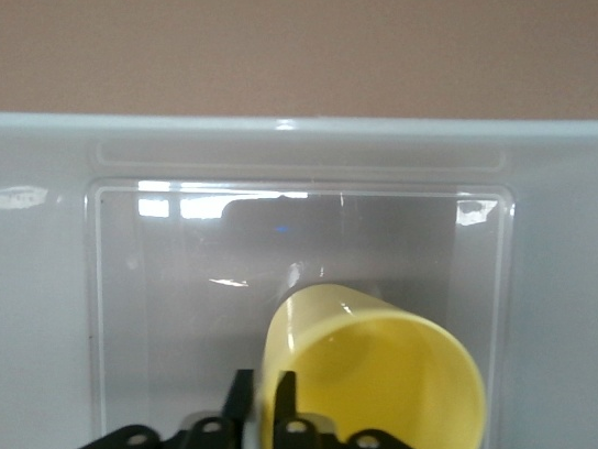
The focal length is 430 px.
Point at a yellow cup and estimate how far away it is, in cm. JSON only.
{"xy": [377, 367], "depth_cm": 20.1}
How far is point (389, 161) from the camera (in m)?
0.214
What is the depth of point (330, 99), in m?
0.216
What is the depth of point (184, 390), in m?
0.227
